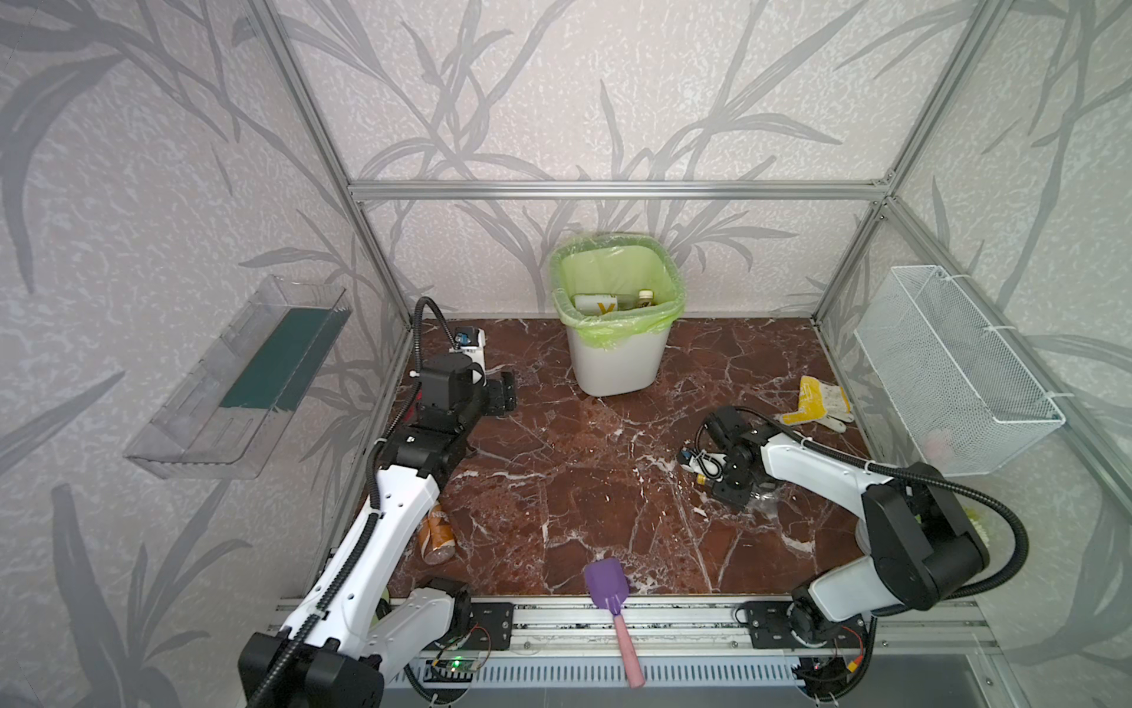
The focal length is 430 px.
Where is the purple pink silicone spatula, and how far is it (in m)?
(607, 583), 0.787 m
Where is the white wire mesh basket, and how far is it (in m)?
(979, 420), 0.625 m
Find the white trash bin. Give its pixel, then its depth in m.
(596, 371), 0.977 m
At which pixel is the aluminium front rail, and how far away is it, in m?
(545, 628), 0.765 m
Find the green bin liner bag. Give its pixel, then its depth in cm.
(624, 266), 100.8 cm
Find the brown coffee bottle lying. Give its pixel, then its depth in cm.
(439, 535), 80.7 cm
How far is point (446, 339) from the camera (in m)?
1.195
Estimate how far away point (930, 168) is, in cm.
88.5
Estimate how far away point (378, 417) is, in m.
1.076
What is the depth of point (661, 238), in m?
1.102
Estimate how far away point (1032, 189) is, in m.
0.686
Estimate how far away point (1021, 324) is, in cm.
70.0
